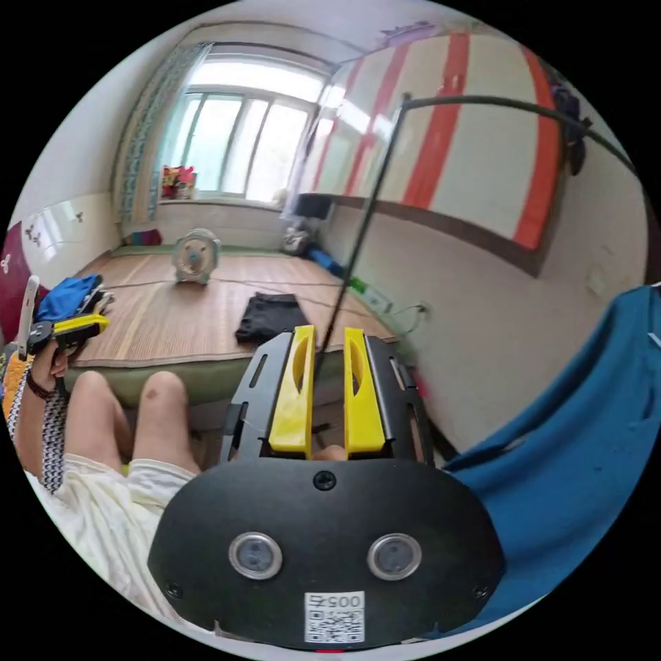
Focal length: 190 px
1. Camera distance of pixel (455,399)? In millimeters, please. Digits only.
950
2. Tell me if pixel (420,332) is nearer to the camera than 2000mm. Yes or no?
yes
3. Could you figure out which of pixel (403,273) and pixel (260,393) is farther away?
pixel (403,273)
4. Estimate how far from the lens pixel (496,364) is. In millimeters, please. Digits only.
748
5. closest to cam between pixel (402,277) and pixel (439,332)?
pixel (439,332)
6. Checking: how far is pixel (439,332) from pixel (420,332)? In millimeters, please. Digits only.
132
